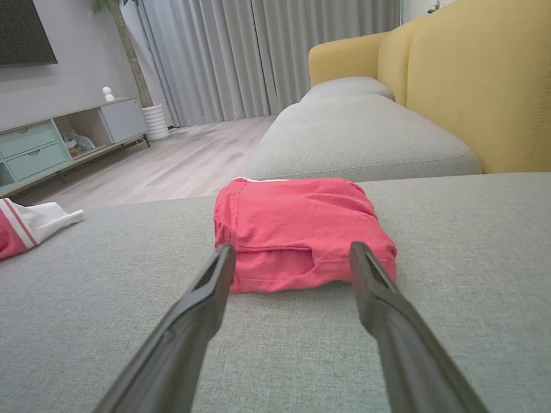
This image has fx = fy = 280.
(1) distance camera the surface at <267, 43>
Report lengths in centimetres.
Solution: ~345.4cm
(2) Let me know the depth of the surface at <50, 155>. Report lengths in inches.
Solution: ~80.8in
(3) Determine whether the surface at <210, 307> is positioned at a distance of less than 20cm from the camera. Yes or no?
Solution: yes
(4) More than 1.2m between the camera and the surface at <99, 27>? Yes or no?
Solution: yes
